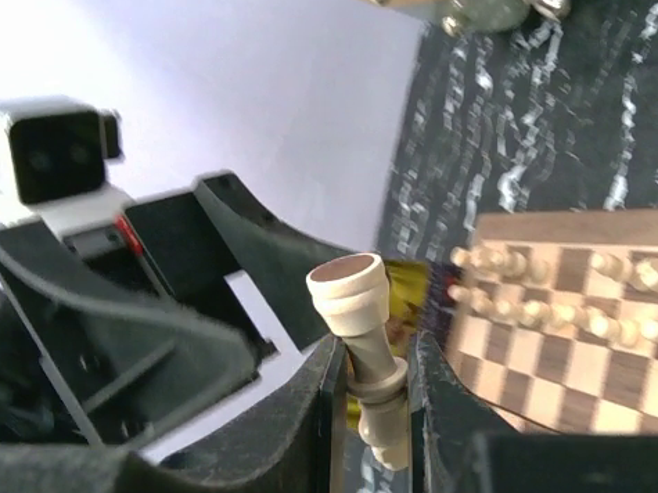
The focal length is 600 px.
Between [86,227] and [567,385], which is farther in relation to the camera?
[567,385]

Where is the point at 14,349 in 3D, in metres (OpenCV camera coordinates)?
(-0.147, 0.049, 0.303)

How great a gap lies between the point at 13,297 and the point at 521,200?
37.9cm

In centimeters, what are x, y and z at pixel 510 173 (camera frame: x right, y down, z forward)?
(15.8, -6.3, 51.1)

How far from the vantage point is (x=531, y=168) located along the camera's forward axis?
1.590ft

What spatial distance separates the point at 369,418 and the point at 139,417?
0.394ft

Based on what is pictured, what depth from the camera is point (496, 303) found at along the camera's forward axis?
0.446 meters

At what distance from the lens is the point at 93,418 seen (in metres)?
0.225

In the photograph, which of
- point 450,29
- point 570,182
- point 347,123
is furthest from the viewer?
point 347,123

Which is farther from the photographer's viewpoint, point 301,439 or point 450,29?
point 450,29

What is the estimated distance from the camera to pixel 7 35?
2.191 feet

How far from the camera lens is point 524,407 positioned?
1.280 ft

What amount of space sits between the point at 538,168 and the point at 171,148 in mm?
428

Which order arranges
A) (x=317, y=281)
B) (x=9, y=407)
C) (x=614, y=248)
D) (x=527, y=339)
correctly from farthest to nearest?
(x=527, y=339)
(x=614, y=248)
(x=9, y=407)
(x=317, y=281)

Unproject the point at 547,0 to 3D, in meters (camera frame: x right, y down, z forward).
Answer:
(0.178, -0.200, 0.477)

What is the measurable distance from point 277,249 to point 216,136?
1.593 feet

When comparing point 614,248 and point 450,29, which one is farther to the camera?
point 450,29

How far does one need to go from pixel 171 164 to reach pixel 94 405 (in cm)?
52.7

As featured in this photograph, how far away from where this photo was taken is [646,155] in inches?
14.69

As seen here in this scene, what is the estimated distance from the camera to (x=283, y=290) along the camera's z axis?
0.286 metres

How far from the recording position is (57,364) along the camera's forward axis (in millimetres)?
229

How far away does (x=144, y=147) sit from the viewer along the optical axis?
713 millimetres

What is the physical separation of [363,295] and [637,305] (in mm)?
256
